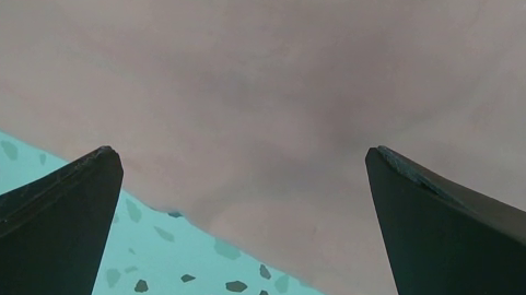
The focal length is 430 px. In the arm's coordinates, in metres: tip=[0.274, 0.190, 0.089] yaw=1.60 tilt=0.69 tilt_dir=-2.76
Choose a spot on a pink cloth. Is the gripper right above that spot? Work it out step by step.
Pink cloth: at (245, 10)
Where the gripper would land: (284, 104)
Error right in the image ≈ -0.021 m
Error up in the image ≈ 0.047 m
Image right, in the arm's axes = (cos(yaw), sin(yaw)) = (cos(1.60), sin(1.60)) = (-0.029, 1.000)
Image up, in the arm's axes = (-sin(yaw), cos(yaw)) = (-1.000, -0.029)
Move = error right × image right + error up × image up = -0.021 × (-0.029, 1.000) + 0.047 × (-1.000, -0.029) = (-0.046, -0.022) m
New position = tip + move = (0.274, 0.190) + (-0.046, -0.022) = (0.228, 0.168) m
Distance to move = √((-0.046)² + (-0.022)²) = 0.051 m
Lined up (within 0.02 m)? 0.051 ≥ 0.02, so no
